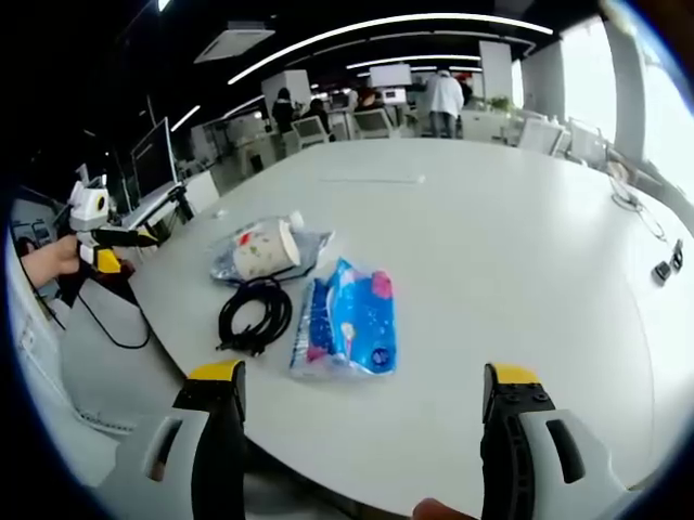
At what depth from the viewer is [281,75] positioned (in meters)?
3.679

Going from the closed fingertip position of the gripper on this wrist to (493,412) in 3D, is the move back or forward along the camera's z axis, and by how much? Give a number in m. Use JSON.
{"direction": "back", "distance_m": 0.063}

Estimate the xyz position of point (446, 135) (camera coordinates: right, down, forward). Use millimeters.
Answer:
(1068, -1605, 2387)

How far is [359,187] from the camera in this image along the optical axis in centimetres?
54.0

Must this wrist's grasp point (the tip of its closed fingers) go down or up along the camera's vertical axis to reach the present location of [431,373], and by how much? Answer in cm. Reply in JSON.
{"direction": "down", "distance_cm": 4.6}

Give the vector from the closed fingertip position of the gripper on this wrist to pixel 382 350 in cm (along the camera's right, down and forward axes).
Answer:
(1.0, 2.8, 8.3)

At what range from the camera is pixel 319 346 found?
22.4cm

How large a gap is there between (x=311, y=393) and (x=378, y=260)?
19.9 centimetres

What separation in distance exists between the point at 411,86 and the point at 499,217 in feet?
11.814

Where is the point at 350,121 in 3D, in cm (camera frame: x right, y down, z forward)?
(-15.9, -238.0, 328.4)

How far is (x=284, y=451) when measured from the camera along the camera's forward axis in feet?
0.477

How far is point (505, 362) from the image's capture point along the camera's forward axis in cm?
17.7

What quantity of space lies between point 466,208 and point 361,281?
0.268m

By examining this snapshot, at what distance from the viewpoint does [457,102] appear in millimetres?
2040

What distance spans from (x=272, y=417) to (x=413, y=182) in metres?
0.535

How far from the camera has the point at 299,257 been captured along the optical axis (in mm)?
349

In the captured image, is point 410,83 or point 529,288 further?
point 410,83

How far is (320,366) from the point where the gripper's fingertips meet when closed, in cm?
8.3

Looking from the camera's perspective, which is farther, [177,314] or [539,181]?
[539,181]

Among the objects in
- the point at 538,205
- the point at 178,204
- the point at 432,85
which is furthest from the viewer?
the point at 432,85

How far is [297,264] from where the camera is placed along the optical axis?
1.020ft

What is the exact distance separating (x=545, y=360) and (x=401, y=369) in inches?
6.14

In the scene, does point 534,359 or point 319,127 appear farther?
point 319,127

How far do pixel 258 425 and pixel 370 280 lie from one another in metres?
0.209

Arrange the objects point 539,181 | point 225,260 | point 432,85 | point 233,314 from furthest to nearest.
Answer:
1. point 432,85
2. point 539,181
3. point 225,260
4. point 233,314

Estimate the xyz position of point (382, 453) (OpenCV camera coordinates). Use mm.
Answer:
(18, 154, 140)

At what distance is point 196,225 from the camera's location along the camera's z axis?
1.964 ft
